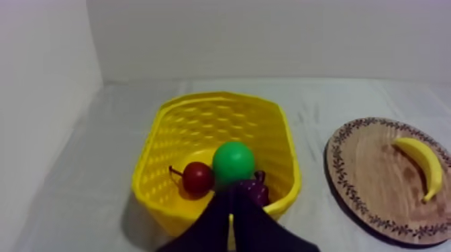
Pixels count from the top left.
Operator: Scanning the picture right to left like Arabic text, which would you reach first, the banana or the green fruit located at (233, 160)?
A. the green fruit
B. the banana
Robot: B. the banana
Operator: If I drag the banana straight toward the green fruit located at (233, 160), which way does it move in the image, left or right?
A. left
B. right
Robot: A. left
